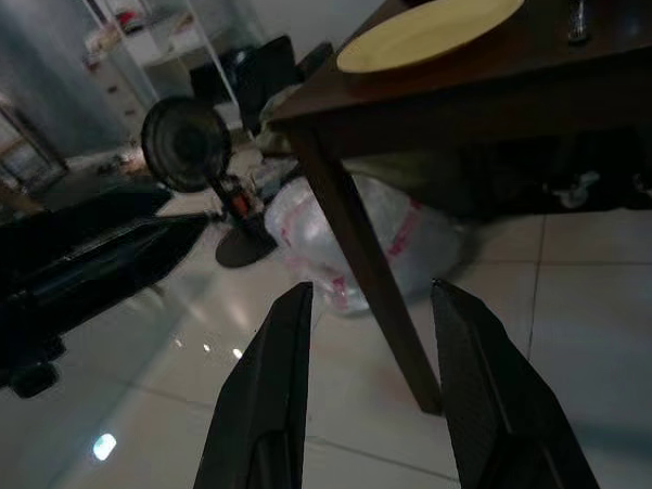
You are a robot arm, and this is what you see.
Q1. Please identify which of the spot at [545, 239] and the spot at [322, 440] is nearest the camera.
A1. The spot at [322, 440]

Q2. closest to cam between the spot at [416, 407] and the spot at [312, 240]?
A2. The spot at [416, 407]

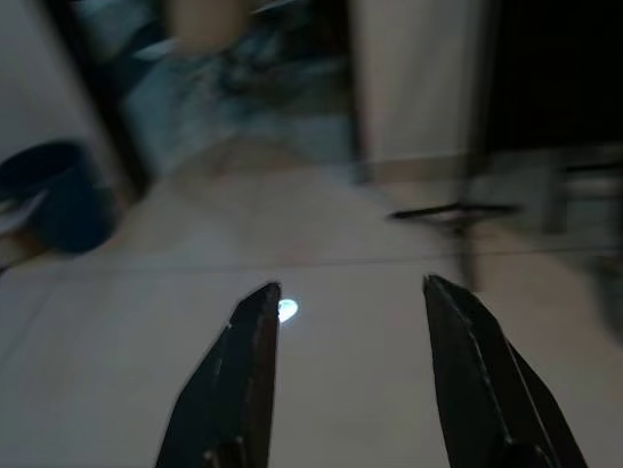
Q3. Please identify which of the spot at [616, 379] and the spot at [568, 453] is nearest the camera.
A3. The spot at [568, 453]

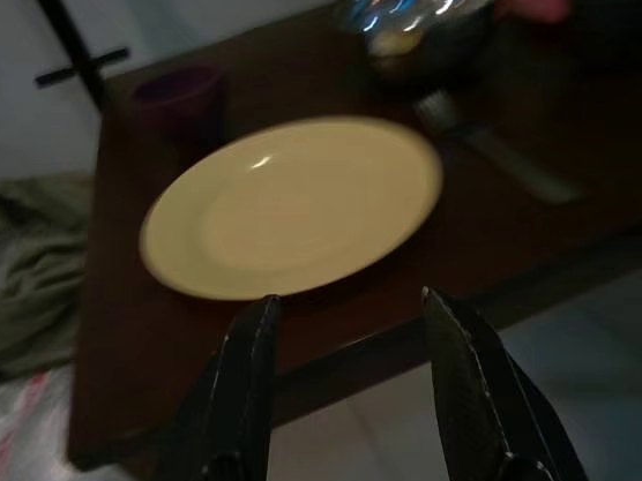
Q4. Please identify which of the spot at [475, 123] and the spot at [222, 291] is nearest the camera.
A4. The spot at [222, 291]

